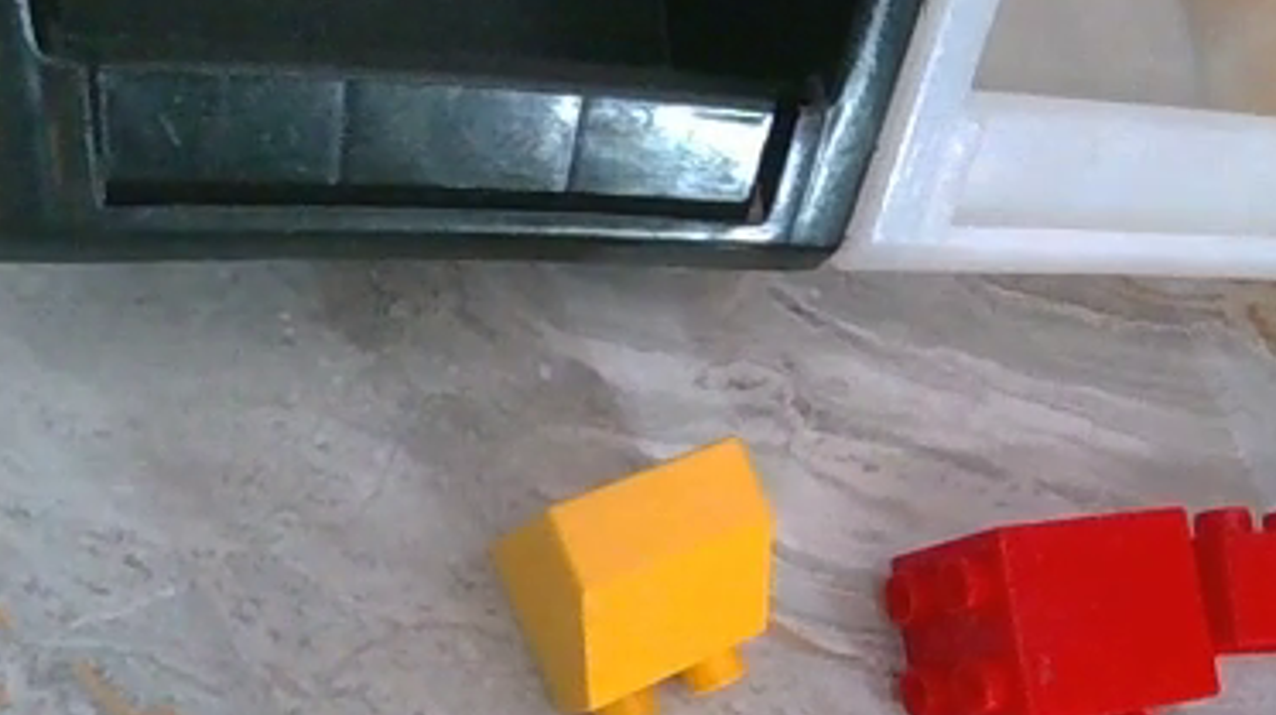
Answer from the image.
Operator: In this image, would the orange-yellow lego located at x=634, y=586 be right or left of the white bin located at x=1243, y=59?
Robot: Left
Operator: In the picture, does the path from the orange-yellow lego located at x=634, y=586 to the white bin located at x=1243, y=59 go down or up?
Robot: Up
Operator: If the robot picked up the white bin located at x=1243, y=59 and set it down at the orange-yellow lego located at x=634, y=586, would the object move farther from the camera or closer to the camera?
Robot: Closer
